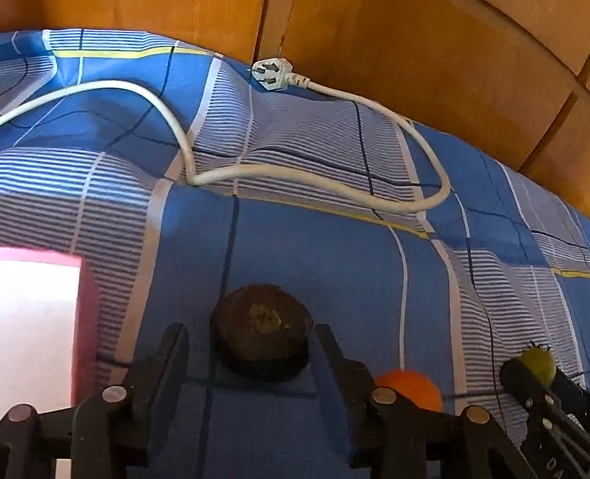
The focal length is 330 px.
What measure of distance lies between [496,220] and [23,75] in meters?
0.471

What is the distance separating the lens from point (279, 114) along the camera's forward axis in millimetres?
246

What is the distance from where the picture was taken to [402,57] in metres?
0.278

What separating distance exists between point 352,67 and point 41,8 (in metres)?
0.319

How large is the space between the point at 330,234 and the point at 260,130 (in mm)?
104

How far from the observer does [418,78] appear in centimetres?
29.4

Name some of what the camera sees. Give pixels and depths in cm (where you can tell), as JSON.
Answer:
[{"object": "white power cord", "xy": [209, 176]}, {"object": "bedspread", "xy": [301, 258], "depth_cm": 15.8}, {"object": "dark brown fruit", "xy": [263, 333], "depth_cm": 12.1}]

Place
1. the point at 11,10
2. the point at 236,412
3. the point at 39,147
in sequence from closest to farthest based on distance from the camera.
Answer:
the point at 236,412, the point at 39,147, the point at 11,10

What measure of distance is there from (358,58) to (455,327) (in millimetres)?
251

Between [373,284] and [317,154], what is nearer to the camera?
[373,284]

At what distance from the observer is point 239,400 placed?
0.120 metres

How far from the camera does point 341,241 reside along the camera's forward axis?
0.173m

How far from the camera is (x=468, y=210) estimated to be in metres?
0.249

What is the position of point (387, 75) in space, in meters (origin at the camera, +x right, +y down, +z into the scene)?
(0.099, -0.164, 0.294)

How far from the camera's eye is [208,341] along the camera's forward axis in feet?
0.428

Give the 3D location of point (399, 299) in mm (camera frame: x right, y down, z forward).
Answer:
(56, 31, 167)

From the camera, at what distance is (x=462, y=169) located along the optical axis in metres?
0.284

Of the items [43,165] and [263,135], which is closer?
[43,165]
